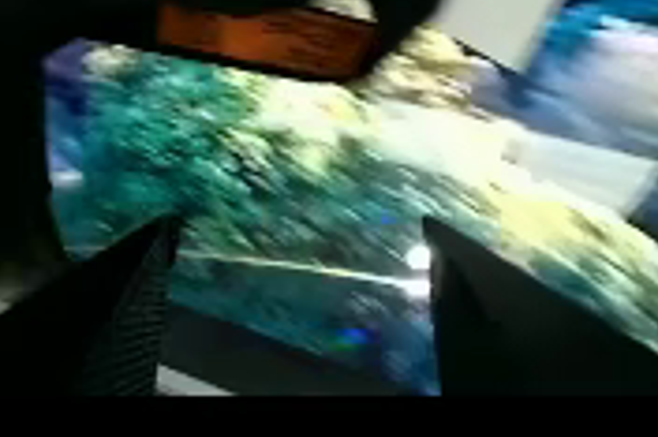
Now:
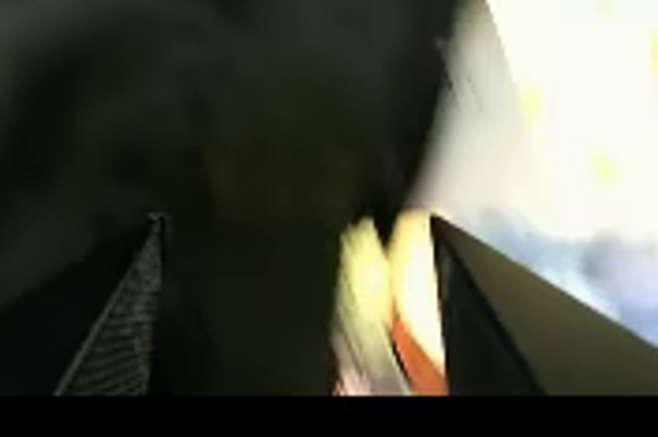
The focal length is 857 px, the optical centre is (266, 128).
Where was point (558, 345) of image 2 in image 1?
on the gripper
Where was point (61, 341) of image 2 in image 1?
on the gripper
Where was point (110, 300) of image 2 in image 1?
on the gripper
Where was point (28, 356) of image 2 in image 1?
on the gripper
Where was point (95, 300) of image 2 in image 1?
on the gripper
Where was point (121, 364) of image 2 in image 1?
on the gripper
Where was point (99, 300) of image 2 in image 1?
on the gripper
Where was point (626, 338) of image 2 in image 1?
on the gripper
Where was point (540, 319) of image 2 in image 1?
on the gripper
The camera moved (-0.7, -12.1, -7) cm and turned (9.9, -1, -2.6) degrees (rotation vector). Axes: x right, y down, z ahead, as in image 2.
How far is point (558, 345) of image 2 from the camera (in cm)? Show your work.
In image 1: it moves with the camera, so can't triangulate
Estimated depth ≈ 11.2 cm
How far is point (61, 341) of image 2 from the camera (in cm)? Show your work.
In image 1: it moves with the camera, so can't triangulate
Estimated depth ≈ 11.4 cm
